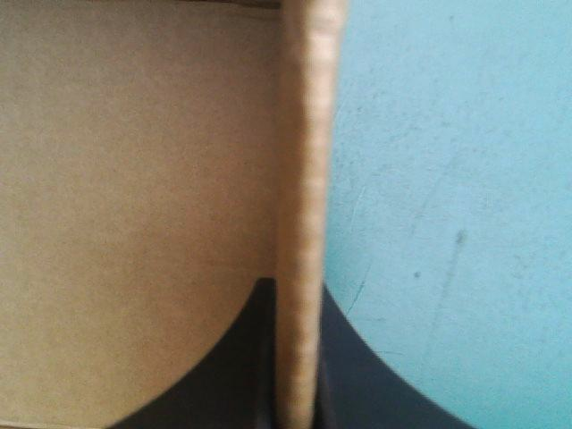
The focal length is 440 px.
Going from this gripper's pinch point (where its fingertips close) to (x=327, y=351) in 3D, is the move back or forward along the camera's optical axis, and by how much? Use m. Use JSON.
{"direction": "back", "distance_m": 0.038}

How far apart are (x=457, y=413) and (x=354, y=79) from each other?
0.229 metres

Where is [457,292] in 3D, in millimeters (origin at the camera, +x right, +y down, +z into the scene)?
(113, 65, 292)

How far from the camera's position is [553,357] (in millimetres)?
292

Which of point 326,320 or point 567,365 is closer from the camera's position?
point 326,320

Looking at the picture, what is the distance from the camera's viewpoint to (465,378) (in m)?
0.293

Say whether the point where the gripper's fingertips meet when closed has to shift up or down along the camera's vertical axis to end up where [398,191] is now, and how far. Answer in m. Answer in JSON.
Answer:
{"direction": "up", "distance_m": 0.034}

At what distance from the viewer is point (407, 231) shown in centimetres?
29.2

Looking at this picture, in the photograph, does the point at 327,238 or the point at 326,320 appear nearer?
the point at 326,320

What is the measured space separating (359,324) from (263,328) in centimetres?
21.8

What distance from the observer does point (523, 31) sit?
11.28 inches

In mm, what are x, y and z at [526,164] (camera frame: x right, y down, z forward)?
(157, -19, 290)

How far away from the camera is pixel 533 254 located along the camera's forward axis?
0.955 feet

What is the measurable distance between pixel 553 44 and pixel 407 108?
102 mm

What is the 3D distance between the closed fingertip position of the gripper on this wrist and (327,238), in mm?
172

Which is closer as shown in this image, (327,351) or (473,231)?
(327,351)

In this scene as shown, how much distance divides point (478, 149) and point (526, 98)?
4.5 cm

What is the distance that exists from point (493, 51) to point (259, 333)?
271 mm

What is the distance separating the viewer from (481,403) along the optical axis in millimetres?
293

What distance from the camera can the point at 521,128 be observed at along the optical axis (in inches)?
11.37

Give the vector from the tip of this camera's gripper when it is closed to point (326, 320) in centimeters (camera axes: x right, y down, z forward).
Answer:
(0.8, -0.5, -2.6)

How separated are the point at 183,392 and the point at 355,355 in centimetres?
3.2

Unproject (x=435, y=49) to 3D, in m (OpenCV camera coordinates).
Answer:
(0.098, -0.093, 0.288)

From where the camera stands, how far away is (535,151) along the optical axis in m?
0.289

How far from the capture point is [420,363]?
0.961ft
